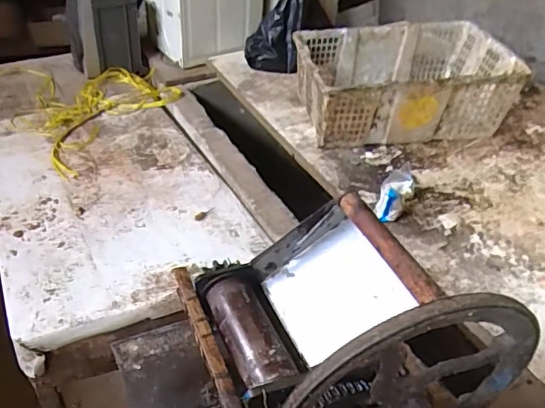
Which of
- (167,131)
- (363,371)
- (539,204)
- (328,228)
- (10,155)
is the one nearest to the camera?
(363,371)

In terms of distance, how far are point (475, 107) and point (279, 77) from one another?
1.846ft

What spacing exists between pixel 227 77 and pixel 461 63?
2.177ft

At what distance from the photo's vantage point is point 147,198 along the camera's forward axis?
3.771 ft

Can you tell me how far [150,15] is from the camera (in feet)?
6.090

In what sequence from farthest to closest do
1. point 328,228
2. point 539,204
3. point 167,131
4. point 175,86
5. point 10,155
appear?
point 175,86 → point 167,131 → point 10,155 → point 539,204 → point 328,228

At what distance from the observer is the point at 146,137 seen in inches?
53.79

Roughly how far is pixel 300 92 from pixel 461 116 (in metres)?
0.402

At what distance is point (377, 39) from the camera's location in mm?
1475

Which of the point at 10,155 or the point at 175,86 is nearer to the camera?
the point at 10,155

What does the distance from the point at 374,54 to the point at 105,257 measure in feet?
3.153

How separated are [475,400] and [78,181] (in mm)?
969

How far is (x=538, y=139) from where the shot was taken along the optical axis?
1.343 m

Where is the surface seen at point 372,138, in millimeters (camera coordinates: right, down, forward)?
(231, -153, 1288)

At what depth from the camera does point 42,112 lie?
56.94 inches

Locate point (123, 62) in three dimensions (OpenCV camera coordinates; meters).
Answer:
(-0.557, -0.522, 1.831)

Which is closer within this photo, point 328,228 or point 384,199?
point 328,228

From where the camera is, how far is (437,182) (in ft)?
3.896

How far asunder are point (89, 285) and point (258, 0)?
49.08 inches

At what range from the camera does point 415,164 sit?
1.233 meters

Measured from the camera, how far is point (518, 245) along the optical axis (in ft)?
3.364

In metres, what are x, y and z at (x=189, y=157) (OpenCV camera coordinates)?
(-0.222, -0.122, 1.295)

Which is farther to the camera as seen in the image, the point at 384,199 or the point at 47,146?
the point at 47,146
